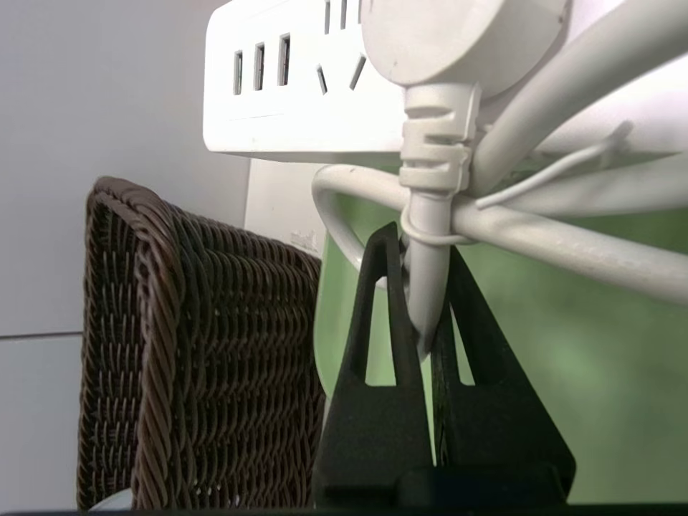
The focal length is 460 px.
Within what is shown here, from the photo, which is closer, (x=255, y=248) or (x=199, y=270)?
(x=199, y=270)

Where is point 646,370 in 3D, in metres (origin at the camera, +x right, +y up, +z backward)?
(0.078, -0.029, -0.113)

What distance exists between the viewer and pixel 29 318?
0.324m

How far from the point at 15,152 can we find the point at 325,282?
0.219 metres

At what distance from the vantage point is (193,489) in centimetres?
20.0

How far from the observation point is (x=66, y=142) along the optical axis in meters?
0.310

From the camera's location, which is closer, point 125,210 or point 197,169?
point 125,210

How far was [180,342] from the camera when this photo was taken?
0.592 ft

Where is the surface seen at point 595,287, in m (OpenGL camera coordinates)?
(0.071, -0.008, -0.125)

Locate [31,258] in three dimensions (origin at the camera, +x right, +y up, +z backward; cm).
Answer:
(-20.5, 0.0, -31.6)

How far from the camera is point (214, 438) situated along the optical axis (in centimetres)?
20.7

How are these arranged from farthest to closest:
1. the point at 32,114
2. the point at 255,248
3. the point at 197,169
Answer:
the point at 197,169 → the point at 32,114 → the point at 255,248

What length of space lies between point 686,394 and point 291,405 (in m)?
0.183

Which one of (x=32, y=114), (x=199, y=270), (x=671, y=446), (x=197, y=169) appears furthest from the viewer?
(x=197, y=169)

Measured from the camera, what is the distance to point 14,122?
0.295 m

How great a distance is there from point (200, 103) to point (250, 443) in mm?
243

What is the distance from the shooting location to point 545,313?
0.139 meters

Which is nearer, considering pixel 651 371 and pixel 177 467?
pixel 651 371

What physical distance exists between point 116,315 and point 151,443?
186mm

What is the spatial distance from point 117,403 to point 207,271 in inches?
8.61

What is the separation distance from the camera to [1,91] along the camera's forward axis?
0.946 feet

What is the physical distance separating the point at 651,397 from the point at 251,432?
174mm

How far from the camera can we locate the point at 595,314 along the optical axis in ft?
0.409
